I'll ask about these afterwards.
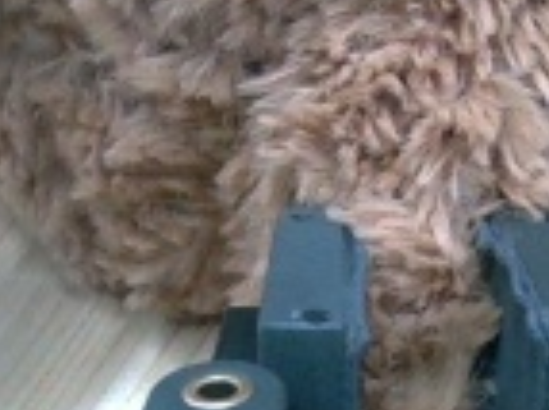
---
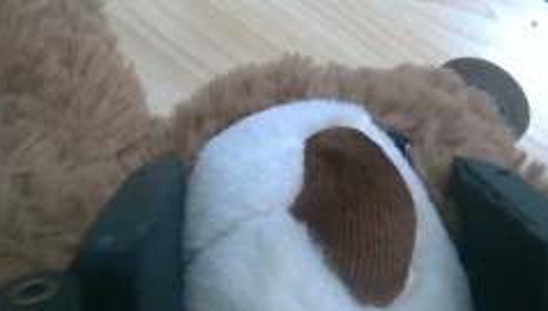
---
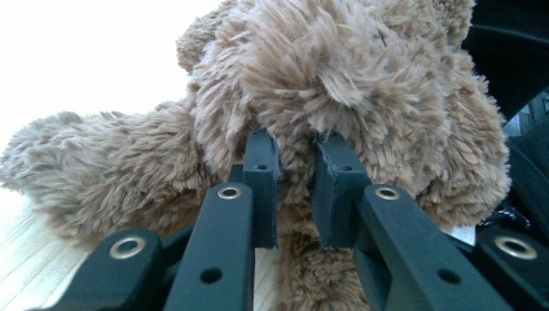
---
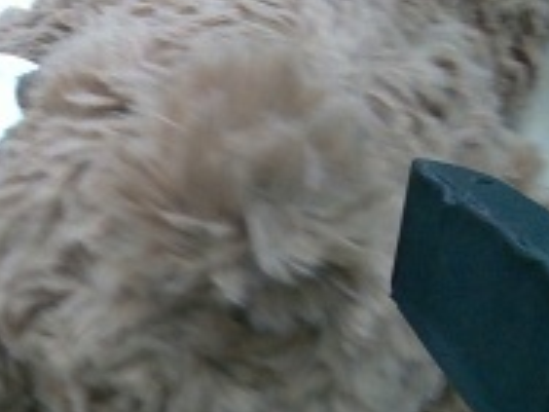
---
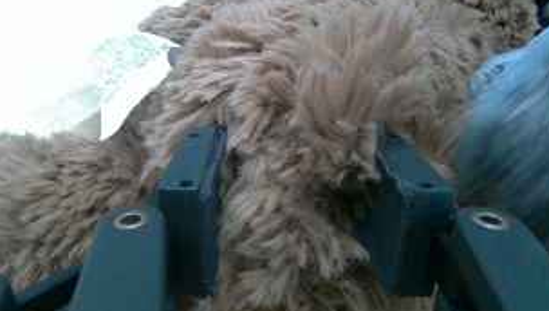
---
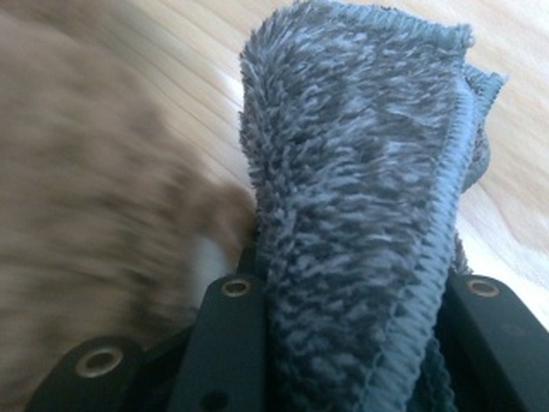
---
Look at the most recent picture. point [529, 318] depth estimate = 61 mm
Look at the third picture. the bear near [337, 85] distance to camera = 99 mm
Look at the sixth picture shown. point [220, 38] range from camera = 179 mm
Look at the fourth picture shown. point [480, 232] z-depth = 94 mm
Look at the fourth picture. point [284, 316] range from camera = 147 mm
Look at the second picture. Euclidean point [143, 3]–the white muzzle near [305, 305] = 193 mm
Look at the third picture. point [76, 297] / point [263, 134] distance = 70 mm
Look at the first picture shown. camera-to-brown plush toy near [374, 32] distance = 101 mm
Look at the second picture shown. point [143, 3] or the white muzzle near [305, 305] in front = the white muzzle near [305, 305]
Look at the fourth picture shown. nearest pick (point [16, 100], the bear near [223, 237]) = the bear near [223, 237]
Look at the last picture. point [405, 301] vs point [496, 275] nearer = point [405, 301]
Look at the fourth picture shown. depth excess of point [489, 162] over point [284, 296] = 52 mm
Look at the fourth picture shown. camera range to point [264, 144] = 139 mm
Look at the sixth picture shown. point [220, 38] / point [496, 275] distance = 158 mm
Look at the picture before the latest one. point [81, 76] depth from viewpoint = 243 mm
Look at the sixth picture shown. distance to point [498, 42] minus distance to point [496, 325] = 98 mm
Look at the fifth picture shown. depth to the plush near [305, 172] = 95 mm
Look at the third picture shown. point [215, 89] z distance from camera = 116 mm
